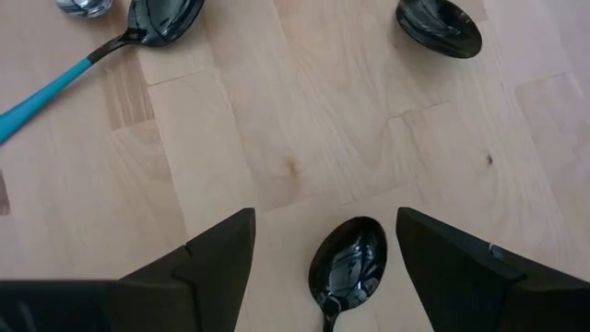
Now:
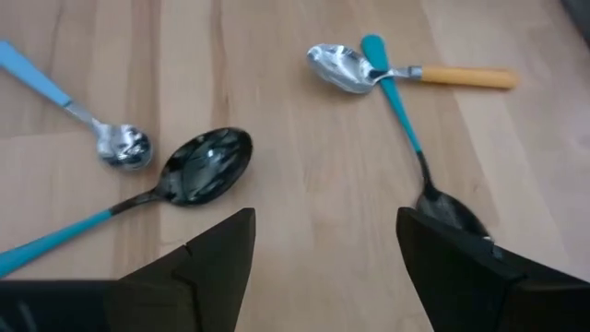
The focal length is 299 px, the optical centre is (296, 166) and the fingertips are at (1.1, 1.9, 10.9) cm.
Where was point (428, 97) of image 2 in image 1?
out of view
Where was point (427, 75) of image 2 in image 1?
out of view
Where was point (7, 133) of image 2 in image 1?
out of view
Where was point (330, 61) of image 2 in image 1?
out of view
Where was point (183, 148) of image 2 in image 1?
out of view
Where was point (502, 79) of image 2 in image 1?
out of view
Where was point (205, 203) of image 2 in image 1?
[178, 38]
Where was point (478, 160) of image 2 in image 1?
out of view
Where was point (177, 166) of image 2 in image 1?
[139, 0]
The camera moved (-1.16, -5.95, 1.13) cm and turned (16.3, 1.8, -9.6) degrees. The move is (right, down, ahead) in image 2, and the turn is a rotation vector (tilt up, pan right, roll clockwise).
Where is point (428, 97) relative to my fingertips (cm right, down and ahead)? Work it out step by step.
Same point in image 1: out of view, so can't triangulate
Depth ≈ 24.4 cm
Right of the camera = (x - centre x) * depth / focal length = (428 - 296) * 24.4 / 299 = 10.8 cm
Down from the camera = (y - centre y) * depth / focal length = (97 - 166) * 24.4 / 299 = -5.6 cm
Offset = (right, down, depth) - fingertips = (10.8, -5.6, 24.4) - (1.1, 1.9, 10.9) = (9.7, -7.5, 13.5) cm
Between the fingers? no
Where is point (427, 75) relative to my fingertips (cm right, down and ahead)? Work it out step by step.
Same point in image 1: out of view, so can't triangulate
Depth ≈ 24.0 cm
Right of the camera = (x - centre x) * depth / focal length = (427 - 296) * 24.0 / 299 = 10.5 cm
Down from the camera = (y - centre y) * depth / focal length = (75 - 166) * 24.0 / 299 = -7.3 cm
Offset = (right, down, depth) - fingertips = (10.5, -7.3, 24.0) - (1.1, 1.9, 10.9) = (9.4, -9.2, 13.1) cm
Between the fingers? no
